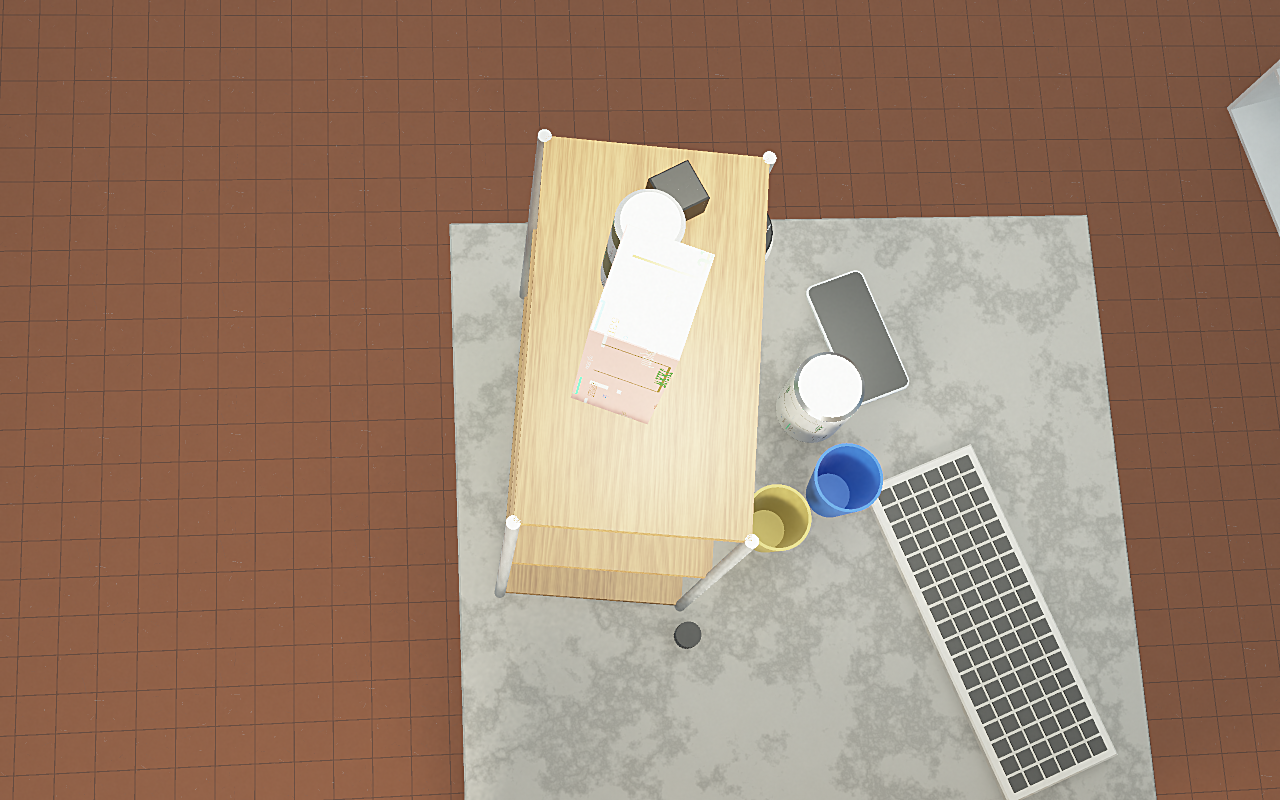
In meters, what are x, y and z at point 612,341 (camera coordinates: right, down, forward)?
(-0.019, -0.040, 1.143)

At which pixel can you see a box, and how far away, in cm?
(641, 323), 113.8 cm

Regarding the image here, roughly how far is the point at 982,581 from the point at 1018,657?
0.087 m

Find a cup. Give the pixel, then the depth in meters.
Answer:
(780, 518), 1.771 meters

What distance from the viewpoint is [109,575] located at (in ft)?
8.386

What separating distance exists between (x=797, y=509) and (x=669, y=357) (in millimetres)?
619

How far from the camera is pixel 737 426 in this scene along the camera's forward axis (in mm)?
1334

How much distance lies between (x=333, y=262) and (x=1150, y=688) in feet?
4.883

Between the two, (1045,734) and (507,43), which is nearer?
(1045,734)

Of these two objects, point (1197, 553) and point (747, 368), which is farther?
point (1197, 553)

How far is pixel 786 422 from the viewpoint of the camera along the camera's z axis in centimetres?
177.0

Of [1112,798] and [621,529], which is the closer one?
[621,529]

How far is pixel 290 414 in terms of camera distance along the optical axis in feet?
8.673

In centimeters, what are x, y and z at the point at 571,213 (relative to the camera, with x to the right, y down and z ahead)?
(-5.6, -15.2, 136.1)

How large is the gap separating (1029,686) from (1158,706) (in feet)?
3.431

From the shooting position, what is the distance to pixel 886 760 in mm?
1728

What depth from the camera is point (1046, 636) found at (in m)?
1.762

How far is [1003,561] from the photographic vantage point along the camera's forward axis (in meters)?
1.773

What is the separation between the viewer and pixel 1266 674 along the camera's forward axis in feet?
8.895
